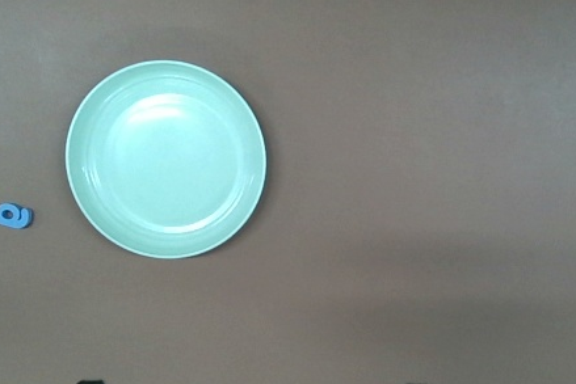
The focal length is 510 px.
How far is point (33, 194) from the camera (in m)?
0.530
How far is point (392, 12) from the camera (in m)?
0.528
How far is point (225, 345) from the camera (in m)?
0.568
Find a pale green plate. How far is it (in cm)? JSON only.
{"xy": [167, 157], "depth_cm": 52.9}
